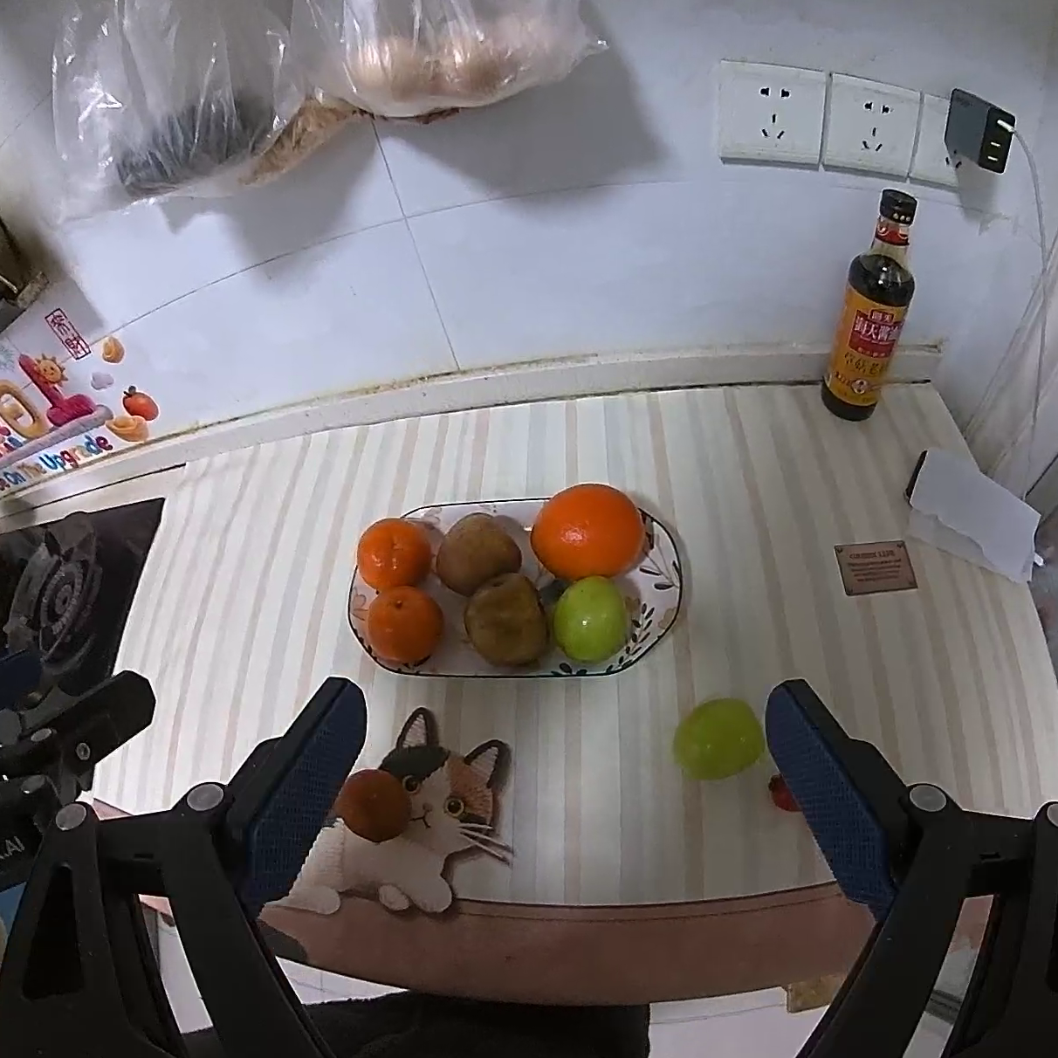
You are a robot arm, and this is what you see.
### A sideways reach starts at the largest orange at (589, 531) and ends at the brown plaque. Which image direction is that, left or right?
Right.

### If the wrist rolled 180 degrees so the camera is upside down, would the dark sauce bottle at (880, 278) show up to the left or right of the largest orange at (589, 531)?
Left.

### Say someone nudges the brown plaque straight away from the middle of the picture. Would it slide left or right?
Right.

### Is the dark sauce bottle at (880, 278) closer to the image's left edge than to its right edge?
No.

